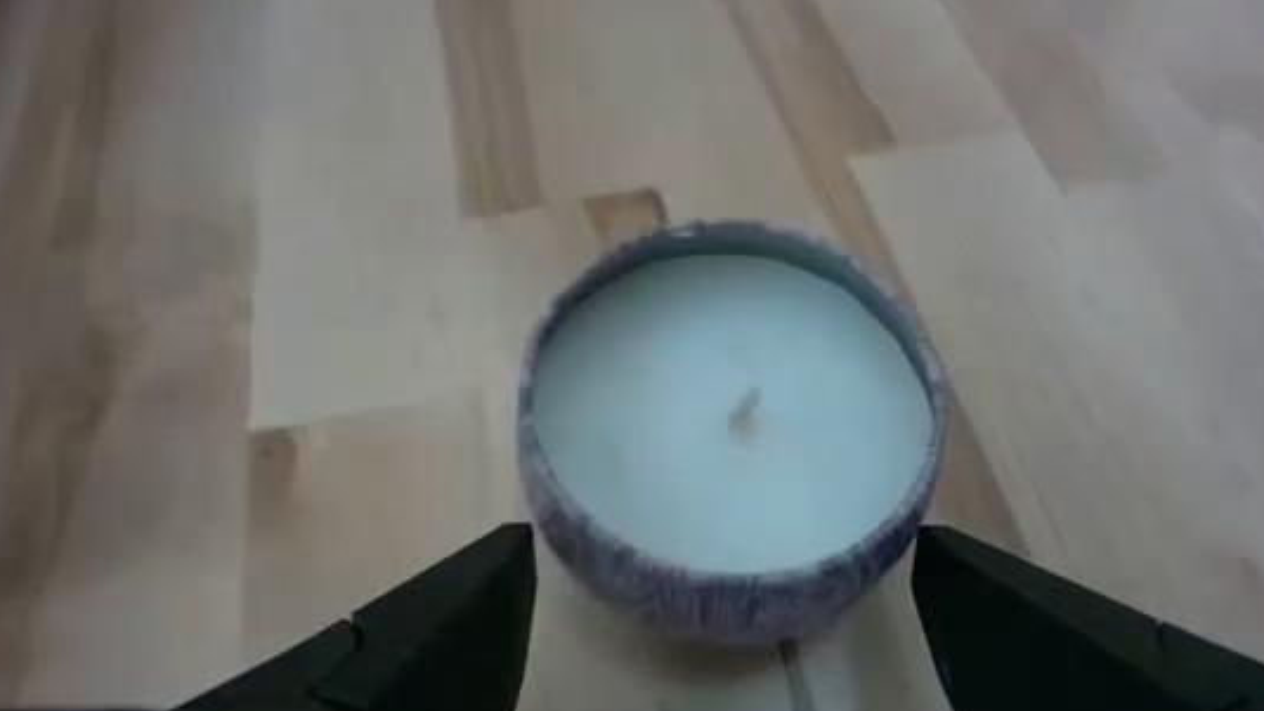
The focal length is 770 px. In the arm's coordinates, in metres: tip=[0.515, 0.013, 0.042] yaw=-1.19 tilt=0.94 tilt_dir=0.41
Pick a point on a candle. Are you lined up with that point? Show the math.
Candle: pixel (728, 440)
Going straight down, the gripper lands at: (729, 556)
Gap right in the picture ~ -0.001 m
Gap up in the picture ~ 0.009 m
Picture right, in the arm's axes = (cos(yaw), sin(yaw)) = (cos(-1.19), sin(-1.19)) = (0.372, -0.928)
Picture up, in the arm's axes = (-sin(yaw), cos(yaw)) = (0.928, 0.372)
Move = gap right * picture right + gap up * picture up = -0.001 * (0.372, -0.928) + 0.009 * (0.928, 0.372) = (0.008, 0.004) m
New position = tip + move = (0.515, 0.013) + (0.008, 0.004) = (0.523, 0.017) m
Length of the move = sqrt(0.008**2 + 0.004**2) = 0.009 m
Lined up (within 0.02 m)? 0.009 < 0.02, so yes
